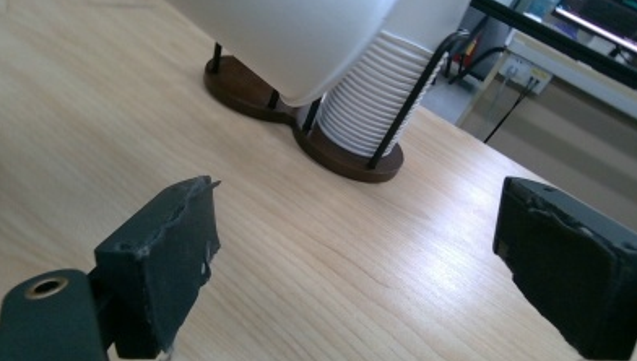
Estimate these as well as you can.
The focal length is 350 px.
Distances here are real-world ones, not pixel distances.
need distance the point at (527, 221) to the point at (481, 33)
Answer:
149.2 inches
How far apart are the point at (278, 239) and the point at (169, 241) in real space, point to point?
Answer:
5.7 inches
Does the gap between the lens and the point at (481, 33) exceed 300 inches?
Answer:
no
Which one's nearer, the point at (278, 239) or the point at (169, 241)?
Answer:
the point at (169, 241)
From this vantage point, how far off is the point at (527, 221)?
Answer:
3.1 inches
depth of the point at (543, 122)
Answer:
52.3 inches
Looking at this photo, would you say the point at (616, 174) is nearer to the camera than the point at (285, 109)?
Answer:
no
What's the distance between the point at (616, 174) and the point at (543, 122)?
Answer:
12.5 inches
